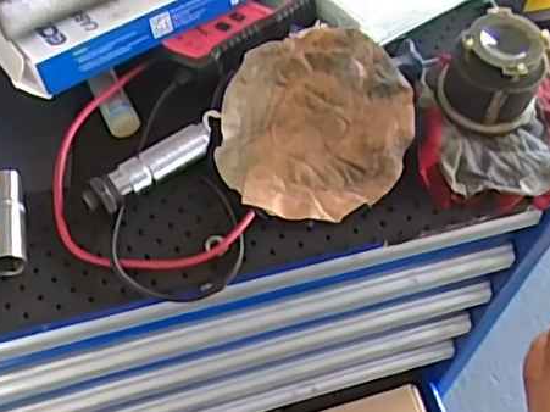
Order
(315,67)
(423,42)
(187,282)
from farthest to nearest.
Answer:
(423,42)
(315,67)
(187,282)

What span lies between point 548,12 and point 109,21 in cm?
196.3

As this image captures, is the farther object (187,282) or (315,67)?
(315,67)

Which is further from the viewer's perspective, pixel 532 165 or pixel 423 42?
pixel 423 42

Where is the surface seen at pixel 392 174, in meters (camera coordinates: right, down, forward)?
(0.093, -0.025, 0.561)

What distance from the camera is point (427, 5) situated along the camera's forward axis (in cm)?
61.7

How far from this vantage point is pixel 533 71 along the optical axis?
0.542m

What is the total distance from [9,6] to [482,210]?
1.322 feet

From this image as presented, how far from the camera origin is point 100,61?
0.567 meters

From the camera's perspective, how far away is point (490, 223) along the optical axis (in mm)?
618

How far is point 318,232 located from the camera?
542mm

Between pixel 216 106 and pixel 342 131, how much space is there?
0.337 ft

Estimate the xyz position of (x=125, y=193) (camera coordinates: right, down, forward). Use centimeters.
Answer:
(-11.3, -1.0, 53.0)

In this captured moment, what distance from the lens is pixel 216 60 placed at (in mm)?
585

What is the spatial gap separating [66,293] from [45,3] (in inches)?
9.04

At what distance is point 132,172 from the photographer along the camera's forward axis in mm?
538

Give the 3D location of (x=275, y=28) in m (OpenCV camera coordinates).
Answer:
(0.000, -0.153, 0.608)

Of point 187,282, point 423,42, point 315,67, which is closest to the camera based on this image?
point 187,282

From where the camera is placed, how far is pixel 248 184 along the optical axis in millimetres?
552

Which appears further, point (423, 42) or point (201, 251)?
point (423, 42)

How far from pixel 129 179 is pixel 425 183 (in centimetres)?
23.1

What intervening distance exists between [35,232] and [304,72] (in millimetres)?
246

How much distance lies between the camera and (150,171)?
21.31 inches
